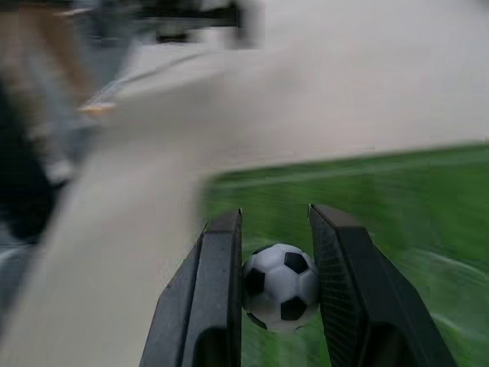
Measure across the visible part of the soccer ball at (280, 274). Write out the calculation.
Physical span ≈ 2.2 cm
Endpoints: (280, 243), (280, 332)
Span in pixels = 332 − 243 = 89 px
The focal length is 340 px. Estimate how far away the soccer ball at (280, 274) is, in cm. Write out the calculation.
Distance = focal length × physical span ÷ span in pixels = 340 × 2.2 ÷ 89 = 8.4 cm
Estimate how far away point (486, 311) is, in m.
0.153
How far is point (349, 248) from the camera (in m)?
0.071
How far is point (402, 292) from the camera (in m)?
0.063
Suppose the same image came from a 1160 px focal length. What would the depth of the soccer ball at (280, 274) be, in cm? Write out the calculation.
Distance = focal length × physical span ÷ span in pixels = 1160 × 2.2 ÷ 89 = 28.7 cm
